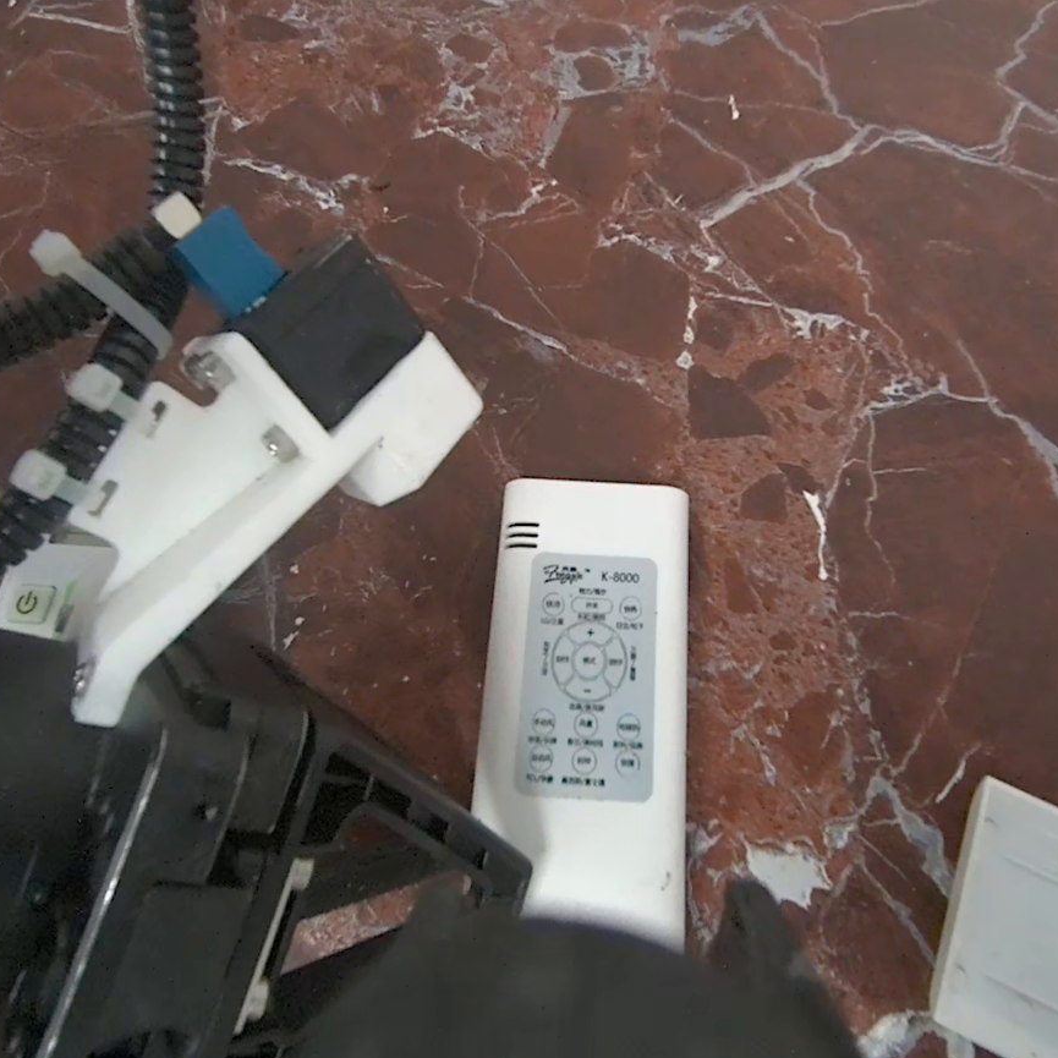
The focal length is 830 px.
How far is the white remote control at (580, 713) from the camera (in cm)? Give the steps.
Real size ≈ 5.3 cm
Edges: (484, 713), (684, 713)
Apparent size = 684 − 484 = 200 px
Distance from the camera = focal length × real size ÷ apparent size = 830 × 5.3 ÷ 200 = 22.0 cm
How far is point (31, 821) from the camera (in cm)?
12.7
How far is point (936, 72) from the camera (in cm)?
33.6
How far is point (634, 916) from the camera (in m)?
0.201
